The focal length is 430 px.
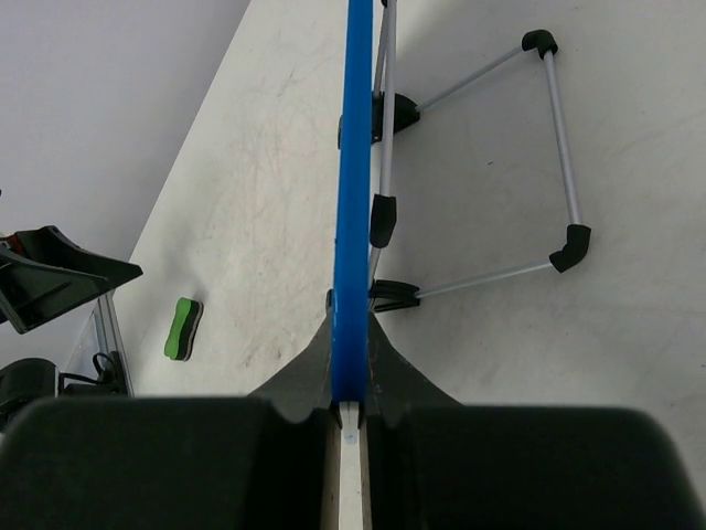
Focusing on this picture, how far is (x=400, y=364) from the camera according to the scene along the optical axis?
95mm

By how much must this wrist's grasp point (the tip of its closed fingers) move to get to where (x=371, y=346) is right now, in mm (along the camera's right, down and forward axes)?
(6, 1, -42)

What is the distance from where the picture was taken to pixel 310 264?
384mm

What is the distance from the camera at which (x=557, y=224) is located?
9.22 inches

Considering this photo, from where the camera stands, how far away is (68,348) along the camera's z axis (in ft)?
2.77

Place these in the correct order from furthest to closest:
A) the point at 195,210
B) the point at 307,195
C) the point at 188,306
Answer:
the point at 195,210 > the point at 188,306 > the point at 307,195

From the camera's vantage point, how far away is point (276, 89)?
525mm

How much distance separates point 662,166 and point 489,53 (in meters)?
0.15

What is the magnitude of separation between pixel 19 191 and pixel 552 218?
78.4 centimetres

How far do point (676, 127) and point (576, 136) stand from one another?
0.153 feet

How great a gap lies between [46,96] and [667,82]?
77.1 centimetres

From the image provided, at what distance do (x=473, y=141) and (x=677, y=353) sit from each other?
173 mm

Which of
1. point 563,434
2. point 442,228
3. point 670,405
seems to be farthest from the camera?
point 442,228

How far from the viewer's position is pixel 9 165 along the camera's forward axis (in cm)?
65.6

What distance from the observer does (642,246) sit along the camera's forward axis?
0.664ft

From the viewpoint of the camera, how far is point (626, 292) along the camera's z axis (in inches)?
7.98

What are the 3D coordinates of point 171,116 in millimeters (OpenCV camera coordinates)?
(-316, -267, 740)

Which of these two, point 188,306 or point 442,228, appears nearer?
point 442,228

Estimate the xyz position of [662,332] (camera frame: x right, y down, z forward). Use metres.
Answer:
(0.136, 0.027, 0.188)

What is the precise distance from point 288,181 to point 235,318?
153 millimetres

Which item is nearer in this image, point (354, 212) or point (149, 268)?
point (354, 212)

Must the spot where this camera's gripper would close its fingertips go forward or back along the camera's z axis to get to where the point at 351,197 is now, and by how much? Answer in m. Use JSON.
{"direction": "back", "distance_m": 0.068}

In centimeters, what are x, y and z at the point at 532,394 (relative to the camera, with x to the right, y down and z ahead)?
(9.2, 6.4, 22.0)

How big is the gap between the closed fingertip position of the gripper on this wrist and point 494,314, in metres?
0.13

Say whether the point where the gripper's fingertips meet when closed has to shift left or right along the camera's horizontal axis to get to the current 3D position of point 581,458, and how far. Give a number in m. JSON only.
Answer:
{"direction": "right", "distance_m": 0.017}

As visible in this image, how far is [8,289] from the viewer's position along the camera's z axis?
0.39 meters
